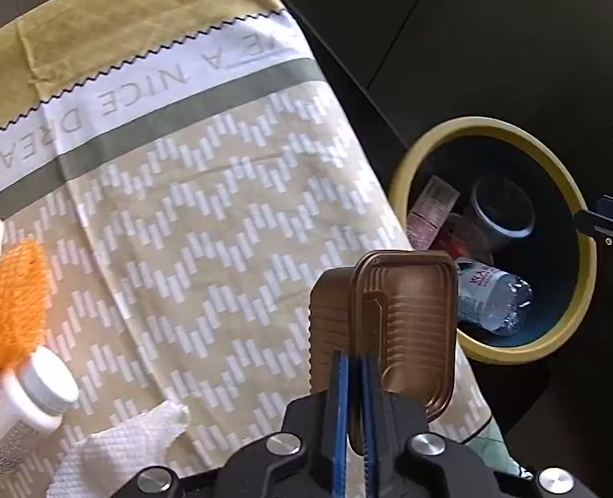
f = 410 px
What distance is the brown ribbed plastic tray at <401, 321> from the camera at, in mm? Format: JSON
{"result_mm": 150}
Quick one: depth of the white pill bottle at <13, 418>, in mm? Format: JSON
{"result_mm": 160}
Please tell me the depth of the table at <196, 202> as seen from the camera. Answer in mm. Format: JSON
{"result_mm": 246}
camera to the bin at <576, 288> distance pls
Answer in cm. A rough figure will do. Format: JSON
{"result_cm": 34}
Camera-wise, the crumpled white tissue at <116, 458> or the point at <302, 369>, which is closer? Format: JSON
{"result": "crumpled white tissue at <116, 458>"}
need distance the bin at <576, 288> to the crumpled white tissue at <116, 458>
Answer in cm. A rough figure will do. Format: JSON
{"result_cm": 41}
